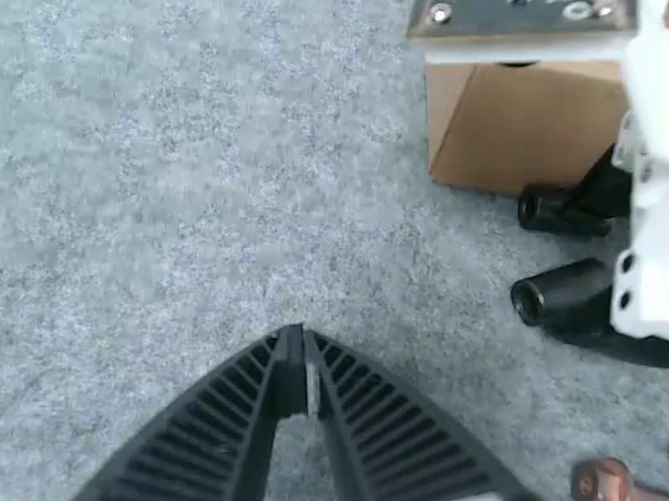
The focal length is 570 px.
how much farther is the surface at (305, 137) compared to the surface at (484, 84)
Answer in centimeters. Roughly is fine. Spell it out.
Answer: Five centimetres.
Taking depth into account, what's the distance between the surface at (55, 190) and the surface at (484, 84) in centimeters? Roughly is fine. Spell it out.
Answer: Sixteen centimetres.
Which one's further back, the surface at (260, 85) or the surface at (55, 190)?
Answer: The surface at (260, 85).
the depth at the surface at (338, 205) in centimeters? Roughly is fine. Spell it out.
Answer: Twenty-three centimetres.
What's the length of the vector from the surface at (260, 85) to the surface at (338, 205) in centimeters? Roughly is fine. Spell it out.
Answer: Eight centimetres.
